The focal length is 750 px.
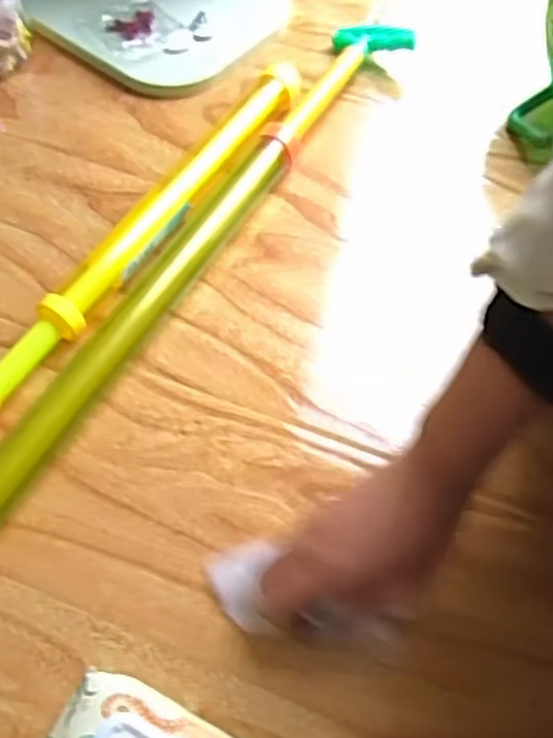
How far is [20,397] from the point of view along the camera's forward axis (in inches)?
17.76

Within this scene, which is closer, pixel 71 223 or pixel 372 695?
pixel 372 695

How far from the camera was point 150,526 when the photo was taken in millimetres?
414

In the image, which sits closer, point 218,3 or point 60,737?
point 60,737

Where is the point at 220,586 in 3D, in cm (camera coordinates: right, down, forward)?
(-3.1, 11.8, 39.5)

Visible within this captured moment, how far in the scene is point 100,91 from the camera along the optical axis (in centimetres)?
60.2

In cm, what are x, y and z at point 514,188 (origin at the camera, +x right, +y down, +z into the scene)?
(17.4, -13.2, 57.3)

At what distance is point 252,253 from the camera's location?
52.2 cm

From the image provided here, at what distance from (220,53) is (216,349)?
0.937 feet

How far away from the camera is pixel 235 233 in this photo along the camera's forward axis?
52.5 centimetres

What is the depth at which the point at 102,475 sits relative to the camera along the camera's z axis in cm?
42.7

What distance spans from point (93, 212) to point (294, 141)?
0.504ft

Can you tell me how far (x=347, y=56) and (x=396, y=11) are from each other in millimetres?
156

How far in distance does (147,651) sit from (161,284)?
0.23m

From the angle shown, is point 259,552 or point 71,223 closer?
point 259,552

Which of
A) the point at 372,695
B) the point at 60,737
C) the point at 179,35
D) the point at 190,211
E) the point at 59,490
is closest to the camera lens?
the point at 60,737

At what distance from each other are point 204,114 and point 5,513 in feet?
1.15

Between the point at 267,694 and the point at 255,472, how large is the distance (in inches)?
4.88

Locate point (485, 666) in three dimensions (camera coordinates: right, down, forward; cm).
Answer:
(10.8, 15.4, 38.4)

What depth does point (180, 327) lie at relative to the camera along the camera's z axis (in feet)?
1.60

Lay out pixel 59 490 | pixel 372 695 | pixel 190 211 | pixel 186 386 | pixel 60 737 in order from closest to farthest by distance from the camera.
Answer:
pixel 60 737 → pixel 372 695 → pixel 59 490 → pixel 186 386 → pixel 190 211

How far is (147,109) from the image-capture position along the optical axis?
0.60m

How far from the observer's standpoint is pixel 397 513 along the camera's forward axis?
1.122 ft
